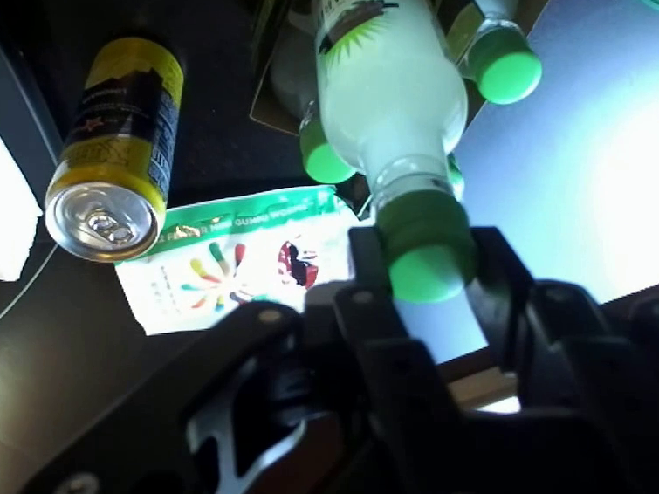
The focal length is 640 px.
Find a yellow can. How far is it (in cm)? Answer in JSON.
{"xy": [108, 189], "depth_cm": 29.9}
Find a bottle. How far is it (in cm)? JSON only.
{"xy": [391, 83], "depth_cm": 19.7}
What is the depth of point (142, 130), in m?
0.332
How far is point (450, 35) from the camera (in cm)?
25.2
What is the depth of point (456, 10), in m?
0.254
